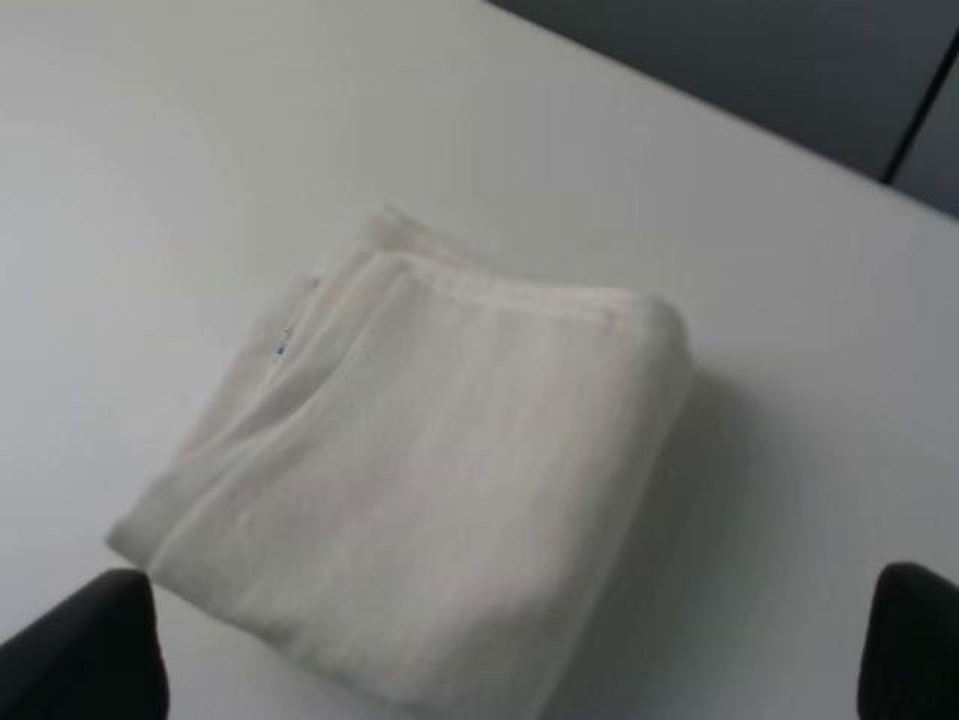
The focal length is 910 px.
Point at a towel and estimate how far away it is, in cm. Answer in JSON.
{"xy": [436, 512], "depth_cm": 34.5}
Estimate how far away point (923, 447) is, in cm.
37.1
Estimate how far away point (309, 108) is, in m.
0.47
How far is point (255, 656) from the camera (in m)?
0.38
